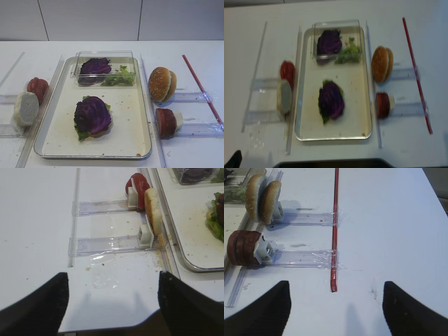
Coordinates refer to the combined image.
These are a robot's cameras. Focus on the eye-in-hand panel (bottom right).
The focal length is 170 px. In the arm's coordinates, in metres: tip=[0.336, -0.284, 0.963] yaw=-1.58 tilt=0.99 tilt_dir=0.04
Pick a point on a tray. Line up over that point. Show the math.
Tray: pixel (231, 213)
Spot straight below the gripper: (344, 333)
Offset right in the picture ≈ -0.259 m
Offset up in the picture ≈ 0.254 m
Picture right, in the arm's axes = (cos(yaw), sin(yaw)) = (cos(-1.58), sin(-1.58)) = (-0.009, -1.000)
Picture up, in the arm's axes = (-sin(yaw), cos(yaw)) = (1.000, -0.009)
Move = offset right × picture right + offset up × picture up = -0.259 × (-0.009, -1.000) + 0.254 × (1.000, -0.009) = (0.256, 0.257) m
New position = tip + move = (0.336, -0.284) + (0.256, 0.257) = (0.592, -0.027) m
Length of the move = √(0.256² + 0.257²) = 0.363 m
Lined up to begin with (within 0.02 m)? 0.363 ≥ 0.02, so no
